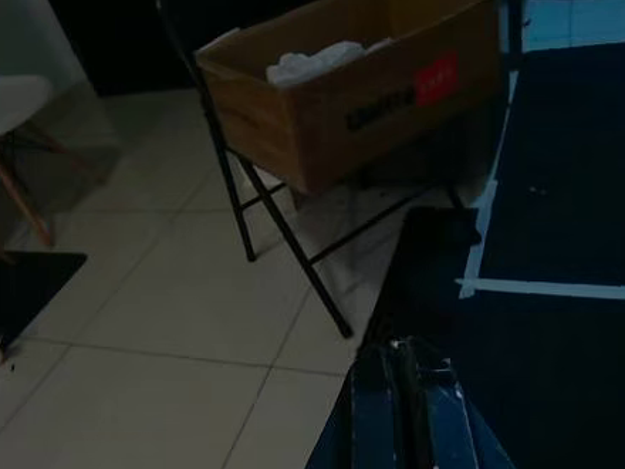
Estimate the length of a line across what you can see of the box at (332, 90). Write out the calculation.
Actual size ≈ 49.6 cm
Opposite edges: (224, 133), (498, 25)
Size in the image = √((498 − 224)² + (133 − 25)²) = 295 px
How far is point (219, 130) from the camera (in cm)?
112.0
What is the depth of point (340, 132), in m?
0.886
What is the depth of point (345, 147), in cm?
90.6
